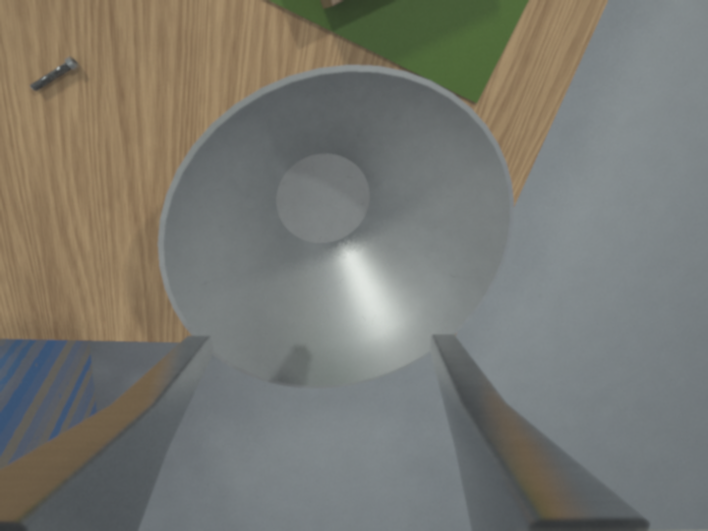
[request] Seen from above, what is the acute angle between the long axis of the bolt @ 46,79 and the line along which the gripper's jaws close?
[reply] 26°
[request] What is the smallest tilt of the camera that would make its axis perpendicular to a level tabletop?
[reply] 34°
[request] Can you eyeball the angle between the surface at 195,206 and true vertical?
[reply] 28°
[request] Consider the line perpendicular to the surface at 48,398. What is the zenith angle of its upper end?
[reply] 90°
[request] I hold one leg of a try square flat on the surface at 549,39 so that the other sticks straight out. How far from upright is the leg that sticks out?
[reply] 0°
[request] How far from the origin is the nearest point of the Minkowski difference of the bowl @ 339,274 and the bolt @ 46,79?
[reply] 0.07 m
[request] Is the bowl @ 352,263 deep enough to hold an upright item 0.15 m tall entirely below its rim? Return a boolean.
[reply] False
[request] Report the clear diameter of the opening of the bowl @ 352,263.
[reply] 0.14 m
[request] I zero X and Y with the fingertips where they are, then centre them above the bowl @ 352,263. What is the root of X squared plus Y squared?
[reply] 0.02 m
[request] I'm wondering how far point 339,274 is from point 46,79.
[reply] 0.15 m
